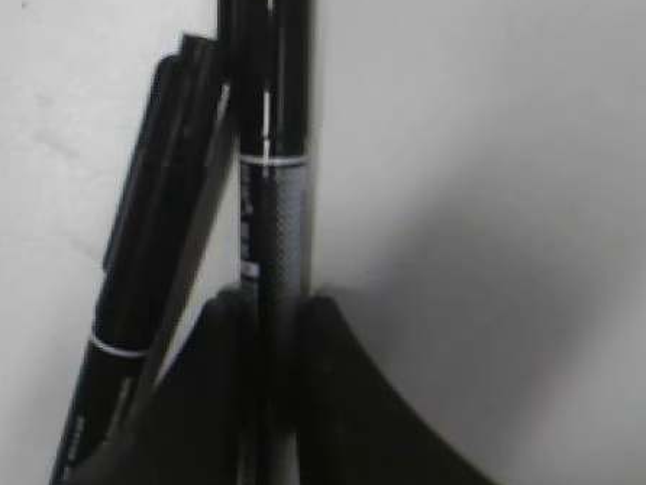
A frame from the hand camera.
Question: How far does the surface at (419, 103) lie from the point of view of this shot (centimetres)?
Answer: About 9.8cm.

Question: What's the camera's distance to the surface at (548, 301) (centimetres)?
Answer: About 10.7cm.

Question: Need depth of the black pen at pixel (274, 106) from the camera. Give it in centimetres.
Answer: About 9.8cm.

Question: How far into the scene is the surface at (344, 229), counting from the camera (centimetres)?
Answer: About 10.3cm.

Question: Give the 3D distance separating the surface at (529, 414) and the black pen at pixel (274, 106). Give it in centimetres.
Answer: About 6.0cm.

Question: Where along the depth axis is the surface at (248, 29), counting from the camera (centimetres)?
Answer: About 9.5cm.

